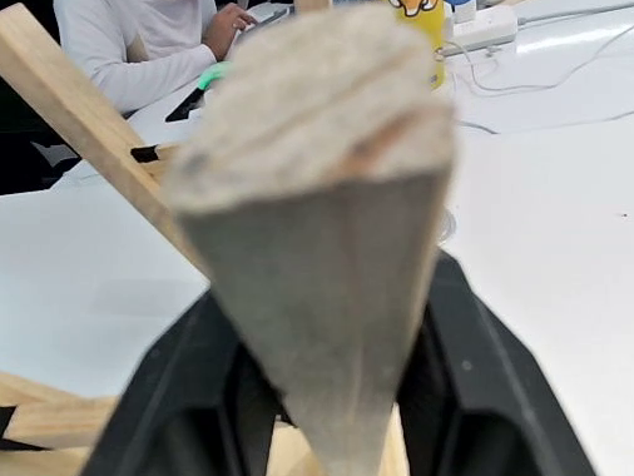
At what distance from the camera does the spot at (181,336) appear? Roughly is fine.

roughly 6 centimeters

Give me the range from the camera to the spot at (590,155). Roughly is fine.

roughly 33 centimeters

By what amount is the spot at (623,199) deeper than the spot at (82,78)? Roughly is fine.

roughly 15 centimeters

